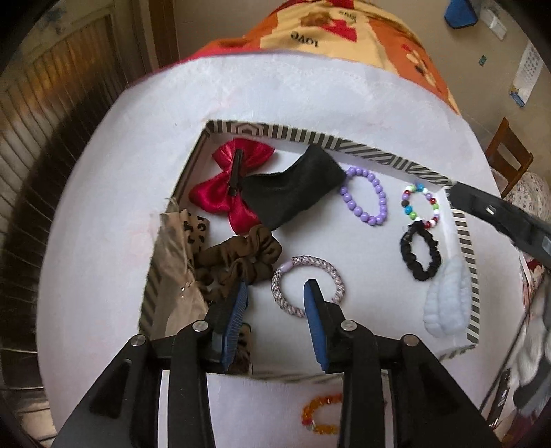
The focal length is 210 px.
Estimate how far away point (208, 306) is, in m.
0.12
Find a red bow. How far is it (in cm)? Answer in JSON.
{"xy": [211, 195], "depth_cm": 18.2}
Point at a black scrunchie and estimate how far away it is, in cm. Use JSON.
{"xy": [416, 227], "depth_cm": 20.3}
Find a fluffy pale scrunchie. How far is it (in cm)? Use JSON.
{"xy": [448, 305], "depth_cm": 14.1}
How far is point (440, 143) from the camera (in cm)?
28.0
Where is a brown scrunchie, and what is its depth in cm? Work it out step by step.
Position in the image: (249, 257)
Edges: (229, 238), (248, 284)
Size in the image = √((248 − 229)² + (284 − 238)²) = 50 px
Real size ≈ 3.8 cm
Distance = focal length × real size / size in the image = 210 × 3.8 / 50 = 16.0 cm
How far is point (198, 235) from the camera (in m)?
0.17
